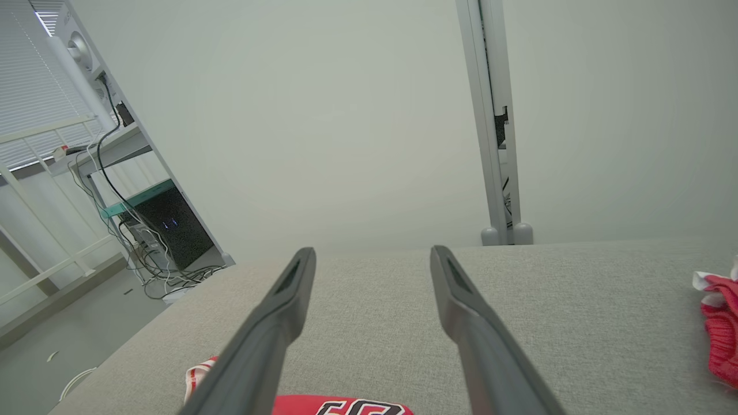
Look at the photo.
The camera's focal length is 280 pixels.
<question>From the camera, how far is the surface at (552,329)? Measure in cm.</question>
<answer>Roughly 24.4 centimeters.</answer>
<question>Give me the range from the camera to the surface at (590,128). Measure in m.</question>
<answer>It's about 0.495 meters away.</answer>
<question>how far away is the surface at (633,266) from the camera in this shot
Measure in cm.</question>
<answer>Close to 28.7 centimeters.</answer>
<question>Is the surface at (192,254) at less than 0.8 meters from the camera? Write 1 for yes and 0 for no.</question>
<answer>0</answer>
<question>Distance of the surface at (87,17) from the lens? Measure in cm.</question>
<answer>About 75.4 centimeters from the camera.</answer>
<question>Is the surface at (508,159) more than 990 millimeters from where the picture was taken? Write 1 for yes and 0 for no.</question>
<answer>0</answer>
